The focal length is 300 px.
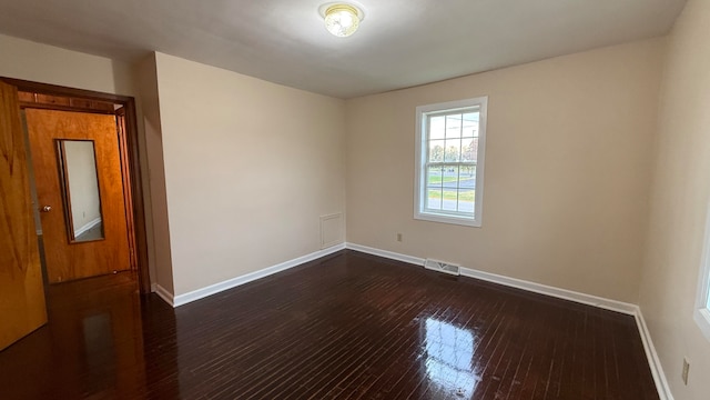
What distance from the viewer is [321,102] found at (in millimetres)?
4656

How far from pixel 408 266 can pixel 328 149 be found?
87.4 inches

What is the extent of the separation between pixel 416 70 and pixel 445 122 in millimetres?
952

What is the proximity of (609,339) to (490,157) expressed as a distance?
2.11 m

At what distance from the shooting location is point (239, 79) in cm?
354

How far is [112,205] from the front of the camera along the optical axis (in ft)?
13.3

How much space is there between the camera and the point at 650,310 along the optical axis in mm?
2463

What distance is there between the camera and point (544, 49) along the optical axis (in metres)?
2.88

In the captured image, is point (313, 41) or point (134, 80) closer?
point (313, 41)

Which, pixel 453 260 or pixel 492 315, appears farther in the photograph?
pixel 453 260

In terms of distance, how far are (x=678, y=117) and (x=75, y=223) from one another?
6190 millimetres

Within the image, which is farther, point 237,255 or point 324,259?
point 324,259

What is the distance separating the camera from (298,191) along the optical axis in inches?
175

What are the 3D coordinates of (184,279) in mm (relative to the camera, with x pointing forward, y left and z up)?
(3223, 1838, -856)

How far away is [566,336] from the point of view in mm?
2604

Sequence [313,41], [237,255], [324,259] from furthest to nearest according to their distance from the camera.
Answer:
[324,259] > [237,255] > [313,41]

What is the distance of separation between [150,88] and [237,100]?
0.86 metres

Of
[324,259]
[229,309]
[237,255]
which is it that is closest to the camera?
[229,309]

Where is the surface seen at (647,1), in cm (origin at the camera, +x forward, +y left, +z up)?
(203, -199, 135)

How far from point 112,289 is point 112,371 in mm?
1818

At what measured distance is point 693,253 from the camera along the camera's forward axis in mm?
1637

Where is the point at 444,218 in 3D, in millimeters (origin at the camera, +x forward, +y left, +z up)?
(4164, -1245, -255)

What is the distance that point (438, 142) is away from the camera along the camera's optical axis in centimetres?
422
